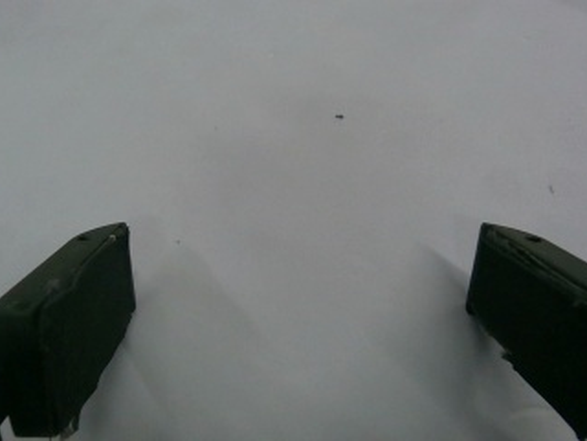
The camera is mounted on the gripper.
the point at (320,274) camera distance ... 4.1 inches
the point at (129,399) z distance from camera ... 3.4 inches
depth of the point at (32,278) ... 2.5 inches
which farther the point at (354,177) or the point at (488,79) ... the point at (488,79)
the point at (250,92) distance from lens ... 5.2 inches
the point at (221,65) camera distance ... 5.4 inches
